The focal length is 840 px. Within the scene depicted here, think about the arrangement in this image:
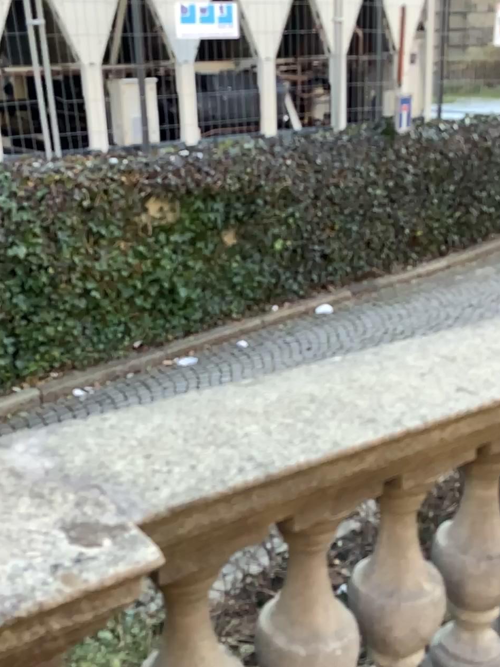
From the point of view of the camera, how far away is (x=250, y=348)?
1.74 meters

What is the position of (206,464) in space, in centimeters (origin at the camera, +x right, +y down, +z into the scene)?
(-6, 19, 120)

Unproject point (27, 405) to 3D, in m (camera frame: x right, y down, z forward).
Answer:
(-0.37, 0.12, 1.42)

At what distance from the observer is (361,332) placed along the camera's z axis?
183 centimetres

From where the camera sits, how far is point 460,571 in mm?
1881

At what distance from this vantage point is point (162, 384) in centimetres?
152

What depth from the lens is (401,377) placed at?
156 cm

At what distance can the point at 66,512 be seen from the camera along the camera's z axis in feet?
3.54

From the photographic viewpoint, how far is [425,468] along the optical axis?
1.57 meters

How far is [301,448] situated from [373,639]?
2.17ft

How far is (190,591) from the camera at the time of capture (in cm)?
139

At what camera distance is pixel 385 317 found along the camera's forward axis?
1.93 meters

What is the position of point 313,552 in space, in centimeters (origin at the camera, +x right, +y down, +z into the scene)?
(12, 40, 155)

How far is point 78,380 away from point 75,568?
60cm
